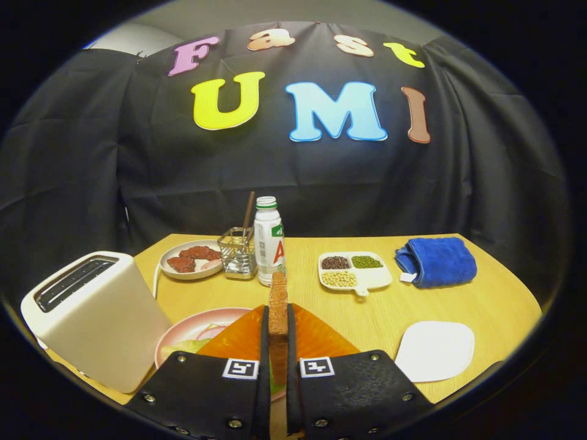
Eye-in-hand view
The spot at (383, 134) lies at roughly 64.1 cm from the camera.
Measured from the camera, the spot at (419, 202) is 70.1 cm away.
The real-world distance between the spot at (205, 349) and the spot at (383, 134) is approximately 81.8 cm.
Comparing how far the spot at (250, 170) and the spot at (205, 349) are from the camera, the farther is the spot at (250, 170).
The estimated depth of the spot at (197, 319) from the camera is 25.5 cm.
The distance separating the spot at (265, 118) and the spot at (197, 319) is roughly 74.2 cm.
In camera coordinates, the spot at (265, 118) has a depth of 65.9 cm.
